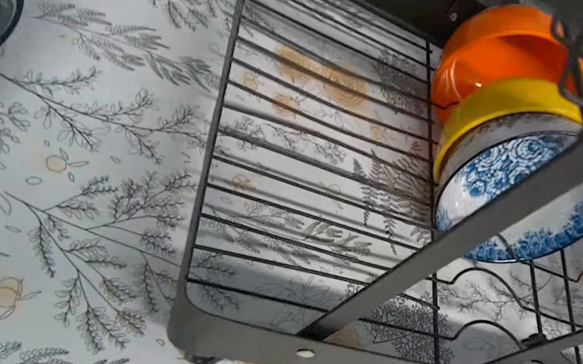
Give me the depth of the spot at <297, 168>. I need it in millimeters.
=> 342 mm
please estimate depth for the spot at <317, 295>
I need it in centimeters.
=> 30.3 cm
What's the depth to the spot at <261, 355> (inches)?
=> 9.2 in
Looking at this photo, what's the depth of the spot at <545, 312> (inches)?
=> 14.2 in
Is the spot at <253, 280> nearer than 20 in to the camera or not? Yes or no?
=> yes
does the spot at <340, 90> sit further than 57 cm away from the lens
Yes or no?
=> no
